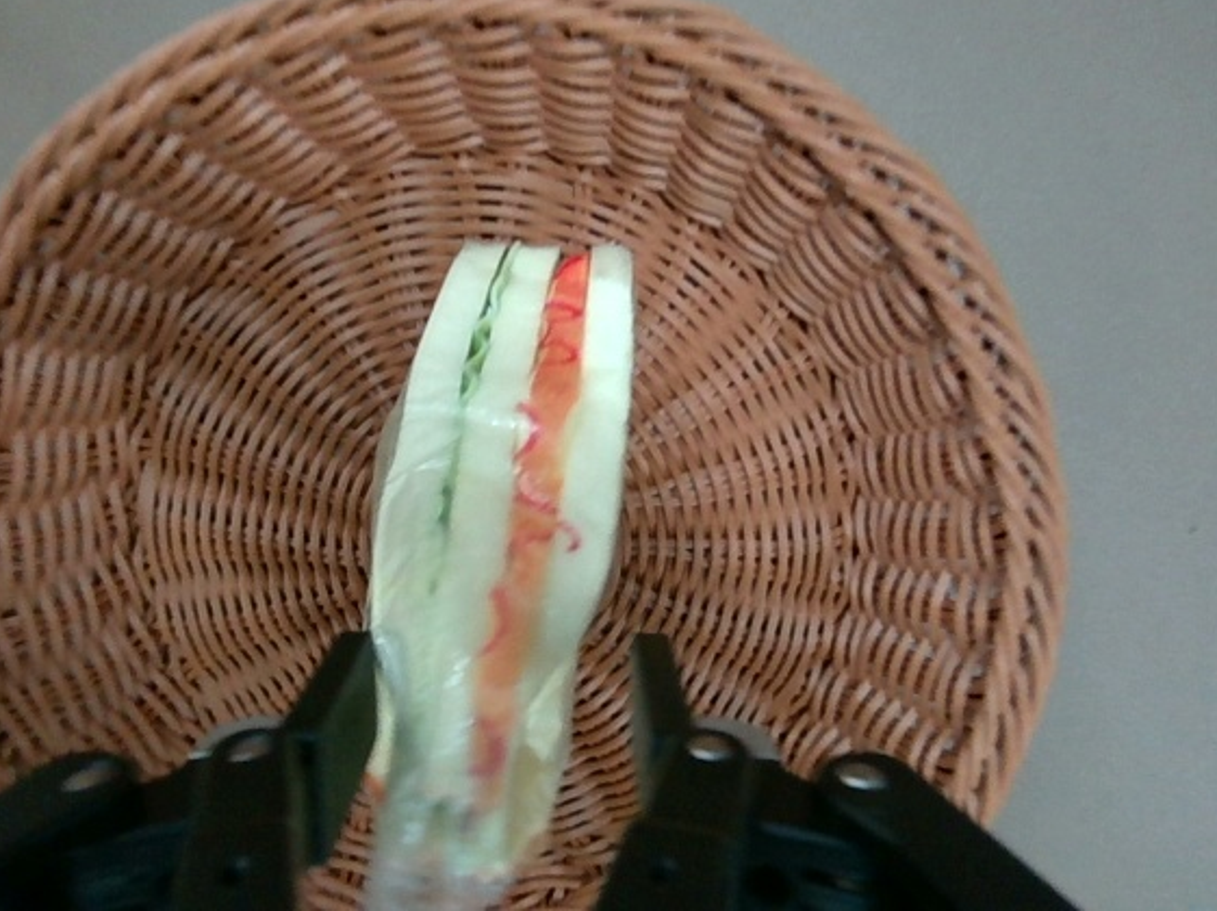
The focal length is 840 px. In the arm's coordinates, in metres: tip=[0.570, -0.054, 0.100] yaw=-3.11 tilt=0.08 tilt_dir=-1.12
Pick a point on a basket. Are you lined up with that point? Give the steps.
Basket: at (185, 309)
Where the gripper would land: (507, 670)
Offset right in the picture ≈ -0.102 m
Offset up in the picture ≈ 0.072 m
Picture right, in the arm's axes = (cos(yaw), sin(yaw)) = (cos(-3.11), sin(-3.11)) = (-1.000, -0.032)
Picture up, in the arm's axes = (-sin(yaw), cos(yaw)) = (0.032, -1.000)
Move = offset right * picture right + offset up * picture up = -0.102 * (-1.000, -0.032) + 0.072 * (0.032, -1.000) = (0.104, -0.069) m
New position = tip + move = (0.570, -0.054) + (0.104, -0.069) = (0.674, -0.123) m
Length of the move = sqrt(0.104^2 + (-0.069)^2) = 0.125 m
Lined up (within 0.02 m)? 0.125 >= 0.02, so no
